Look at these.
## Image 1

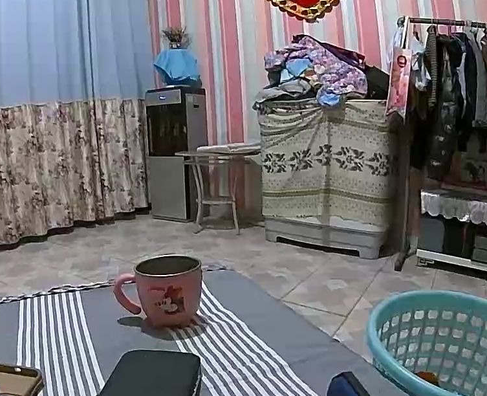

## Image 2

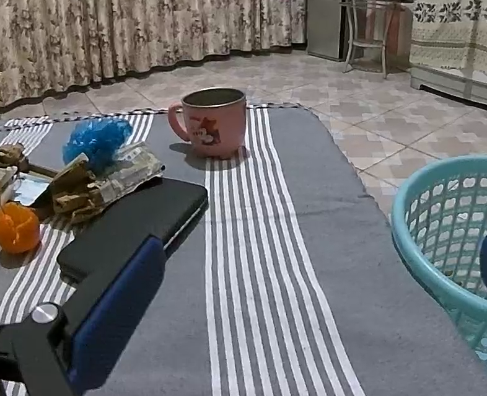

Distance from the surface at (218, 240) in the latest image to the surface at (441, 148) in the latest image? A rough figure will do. 1.4 metres
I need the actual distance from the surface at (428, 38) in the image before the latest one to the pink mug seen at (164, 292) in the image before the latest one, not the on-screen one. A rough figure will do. 2.0 metres
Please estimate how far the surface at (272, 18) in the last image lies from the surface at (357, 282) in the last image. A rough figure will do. 2.9 metres
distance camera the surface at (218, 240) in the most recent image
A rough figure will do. 0.3 metres
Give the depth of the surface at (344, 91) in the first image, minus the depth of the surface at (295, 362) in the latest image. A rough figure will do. 1.8 metres
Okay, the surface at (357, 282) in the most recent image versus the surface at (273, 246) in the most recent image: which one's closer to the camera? The surface at (357, 282) in the most recent image
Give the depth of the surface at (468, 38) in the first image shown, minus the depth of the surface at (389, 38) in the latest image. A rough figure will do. -0.6 metres
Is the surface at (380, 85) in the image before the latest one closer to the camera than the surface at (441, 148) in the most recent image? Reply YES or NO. NO
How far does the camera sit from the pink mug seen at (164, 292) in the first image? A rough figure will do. 0.4 metres
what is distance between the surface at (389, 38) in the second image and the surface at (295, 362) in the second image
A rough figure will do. 2.7 metres
